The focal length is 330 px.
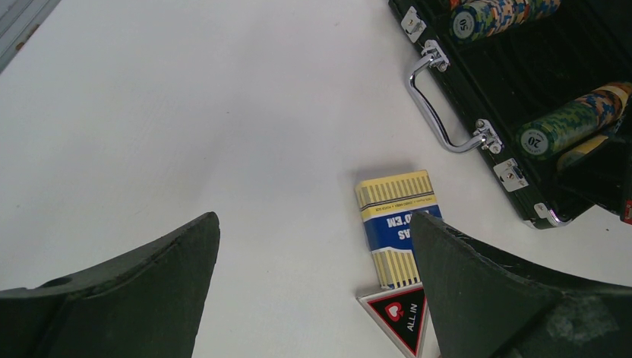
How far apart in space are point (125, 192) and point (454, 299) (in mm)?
252

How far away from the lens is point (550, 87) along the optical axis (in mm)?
369

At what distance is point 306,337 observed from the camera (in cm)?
25.2

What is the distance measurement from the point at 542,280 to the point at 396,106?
0.29 metres

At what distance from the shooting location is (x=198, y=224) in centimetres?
12.4

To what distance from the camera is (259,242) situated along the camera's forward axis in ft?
0.88

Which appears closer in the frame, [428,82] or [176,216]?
[176,216]

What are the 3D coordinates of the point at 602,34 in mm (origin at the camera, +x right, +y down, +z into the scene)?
(340, -171, 382)

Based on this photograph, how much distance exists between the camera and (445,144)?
0.33 m

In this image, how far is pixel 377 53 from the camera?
358 mm

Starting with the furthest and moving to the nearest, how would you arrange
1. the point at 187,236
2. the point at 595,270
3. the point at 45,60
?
the point at 595,270
the point at 45,60
the point at 187,236

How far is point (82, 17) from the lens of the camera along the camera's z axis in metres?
0.30

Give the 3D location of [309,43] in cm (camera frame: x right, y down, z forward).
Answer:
(-0.7, -14.3, 34.4)

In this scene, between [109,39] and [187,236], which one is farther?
[109,39]

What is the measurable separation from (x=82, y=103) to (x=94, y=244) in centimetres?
12.1

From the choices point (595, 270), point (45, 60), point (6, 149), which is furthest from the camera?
point (595, 270)

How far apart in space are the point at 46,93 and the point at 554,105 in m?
0.50

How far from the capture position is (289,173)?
0.29 meters

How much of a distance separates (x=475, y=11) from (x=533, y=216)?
0.22 m

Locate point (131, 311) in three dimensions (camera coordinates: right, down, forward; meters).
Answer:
(-0.045, 0.032, 0.079)

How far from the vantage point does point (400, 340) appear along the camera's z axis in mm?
261

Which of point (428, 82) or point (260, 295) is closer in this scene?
point (260, 295)

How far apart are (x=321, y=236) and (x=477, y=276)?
0.651ft
